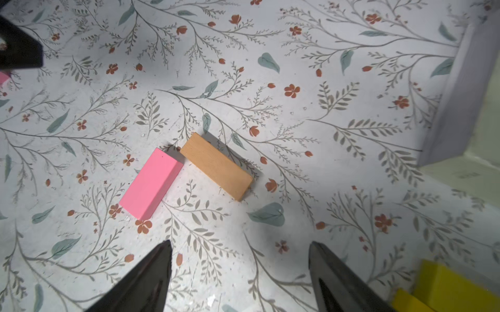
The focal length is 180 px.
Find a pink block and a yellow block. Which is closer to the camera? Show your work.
Pink block: pixel (143, 196), depth ≈ 16.4 cm
Yellow block: pixel (447, 291), depth ≈ 12.0 cm
Compare the depths: 12.0 < 16.4
Closer to the camera: yellow block
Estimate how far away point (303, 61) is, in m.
0.204
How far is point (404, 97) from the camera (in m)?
0.177
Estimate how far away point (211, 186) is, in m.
0.175
